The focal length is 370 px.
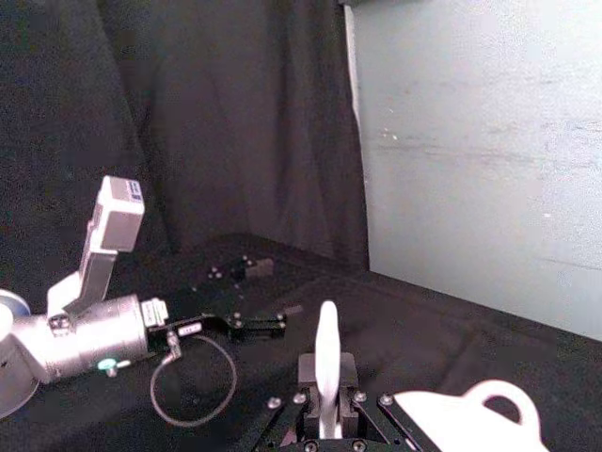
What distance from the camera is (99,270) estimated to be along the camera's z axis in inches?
10.95

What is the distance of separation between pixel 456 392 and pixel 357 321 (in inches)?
6.27

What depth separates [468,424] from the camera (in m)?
0.281

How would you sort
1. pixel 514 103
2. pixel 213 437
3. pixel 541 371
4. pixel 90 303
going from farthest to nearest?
1. pixel 514 103
2. pixel 541 371
3. pixel 213 437
4. pixel 90 303

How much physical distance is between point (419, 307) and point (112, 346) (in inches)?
15.46

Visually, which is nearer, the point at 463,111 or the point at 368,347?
the point at 368,347

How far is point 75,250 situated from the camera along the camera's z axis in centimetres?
71.2

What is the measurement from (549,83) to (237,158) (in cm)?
61.9

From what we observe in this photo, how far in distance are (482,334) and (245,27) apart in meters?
0.710

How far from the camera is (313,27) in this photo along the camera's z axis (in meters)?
0.812

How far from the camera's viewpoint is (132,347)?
1.079 ft

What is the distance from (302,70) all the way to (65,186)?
54.3 centimetres

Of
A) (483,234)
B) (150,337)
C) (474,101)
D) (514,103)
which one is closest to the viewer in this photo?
(150,337)

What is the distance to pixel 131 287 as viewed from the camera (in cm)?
70.1

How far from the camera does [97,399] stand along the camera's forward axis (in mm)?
426

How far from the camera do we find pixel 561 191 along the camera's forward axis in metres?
0.667

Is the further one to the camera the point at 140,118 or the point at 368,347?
the point at 140,118

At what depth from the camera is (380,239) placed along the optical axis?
3.265 feet

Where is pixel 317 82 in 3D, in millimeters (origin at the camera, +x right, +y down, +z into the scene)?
(39, -333, 852)

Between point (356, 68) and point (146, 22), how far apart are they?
1.513ft

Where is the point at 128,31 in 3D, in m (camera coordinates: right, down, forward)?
(-0.309, -0.350, 0.659)

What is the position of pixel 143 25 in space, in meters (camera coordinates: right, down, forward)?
(-0.286, -0.366, 0.670)

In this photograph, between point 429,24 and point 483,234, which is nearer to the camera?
point 429,24
